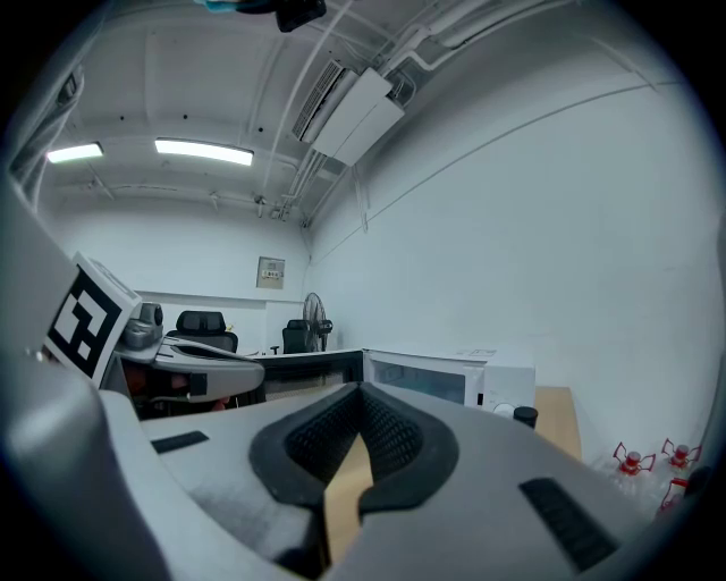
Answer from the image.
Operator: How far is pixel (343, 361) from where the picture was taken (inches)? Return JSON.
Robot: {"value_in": 18.1}
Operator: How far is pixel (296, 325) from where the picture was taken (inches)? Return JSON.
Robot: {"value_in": 105.7}
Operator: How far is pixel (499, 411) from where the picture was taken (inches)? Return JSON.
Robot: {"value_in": 7.5}
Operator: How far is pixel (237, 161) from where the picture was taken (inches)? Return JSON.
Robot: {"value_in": 53.0}
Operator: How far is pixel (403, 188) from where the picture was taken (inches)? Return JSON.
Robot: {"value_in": 52.4}
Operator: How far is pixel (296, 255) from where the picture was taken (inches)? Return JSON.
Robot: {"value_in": 118.1}
